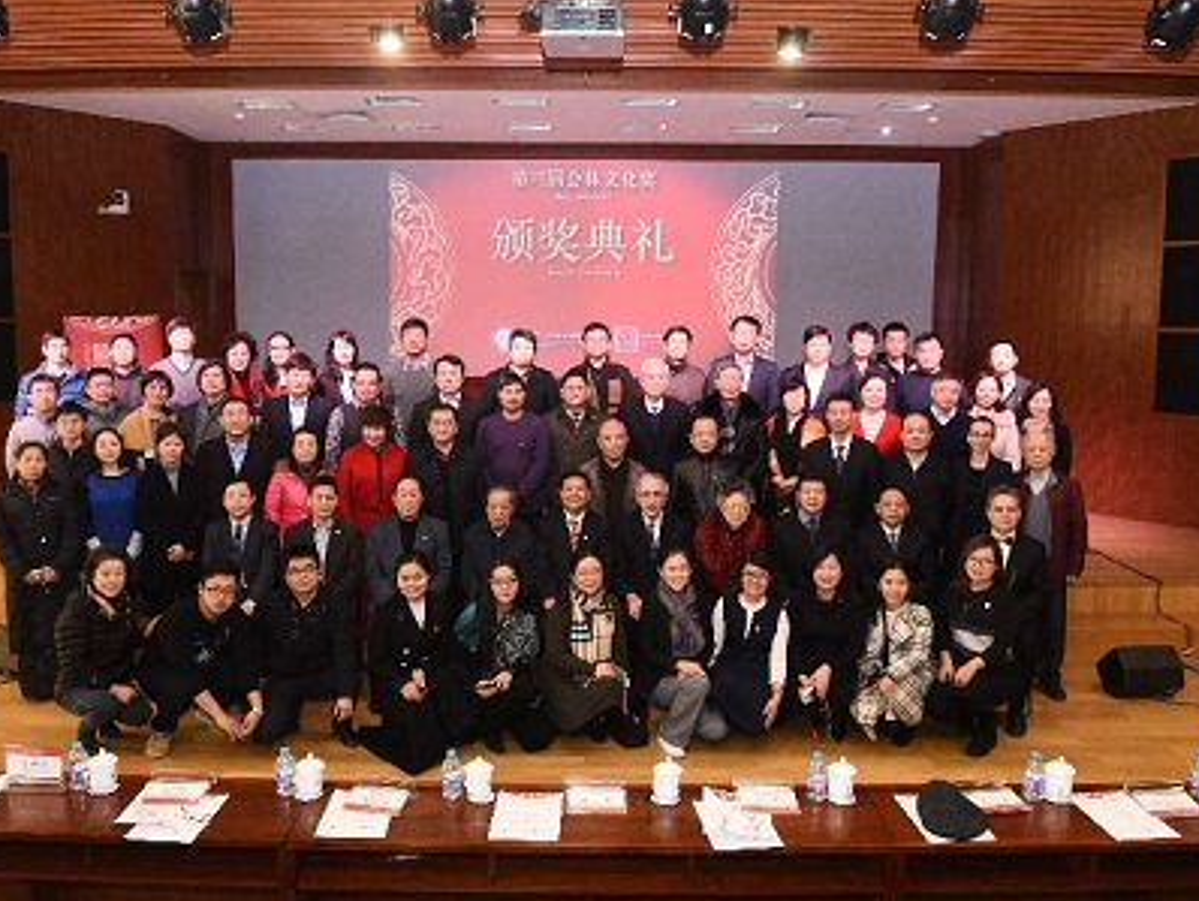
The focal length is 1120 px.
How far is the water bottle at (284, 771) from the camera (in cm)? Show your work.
Opposite edges: (286, 745), (283, 797)
True size ≈ 16.4 cm
Apparent size = √((286 − 283)² + (797 − 745)²) = 52 px
Depth = focal length × true size ÷ apparent size = 1120 × 16.4 ÷ 52 = 353.2 cm
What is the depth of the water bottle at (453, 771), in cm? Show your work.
Opposite edges: (452, 747), (451, 801)
True size ≈ 16.8 cm
Apparent size = √((452 − 451)² + (801 − 747)²) = 54 px
Depth = focal length × true size ÷ apparent size = 1120 × 16.8 ÷ 54 = 348.4 cm
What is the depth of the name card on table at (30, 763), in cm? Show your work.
Opposite edges: (3, 766), (64, 766)
True size ≈ 19.4 cm
Apparent size = 64 − 3 = 61 px
Depth = focal length × true size ÷ apparent size = 1120 × 19.4 ÷ 61 = 356.2 cm
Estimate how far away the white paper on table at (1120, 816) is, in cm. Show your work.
Opposite edges: (1073, 797), (1179, 837)
True size ≈ 34.7 cm
Apparent size = √((1179 − 1073)² + (837 − 797)²) = 113 px
Depth = focal length × true size ÷ apparent size = 1120 × 34.7 ÷ 113 = 343.9 cm
